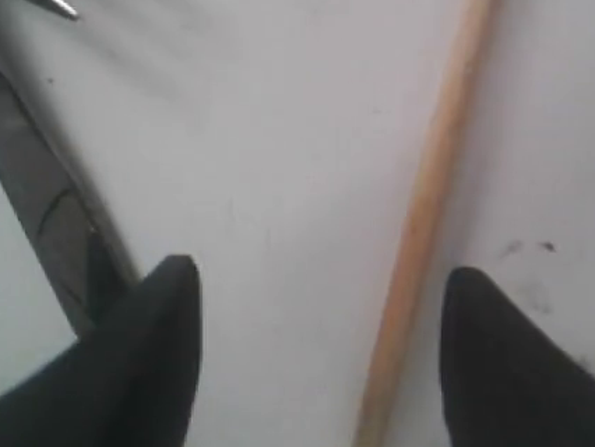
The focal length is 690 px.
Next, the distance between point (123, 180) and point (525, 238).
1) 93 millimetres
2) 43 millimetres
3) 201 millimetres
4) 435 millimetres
1
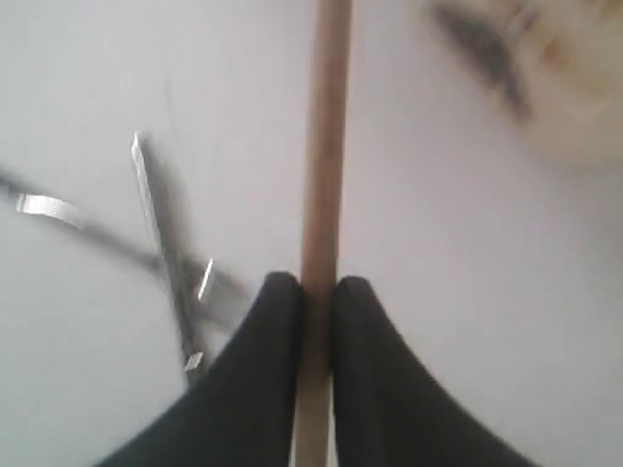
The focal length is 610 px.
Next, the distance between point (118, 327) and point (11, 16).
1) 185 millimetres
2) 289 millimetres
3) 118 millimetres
1
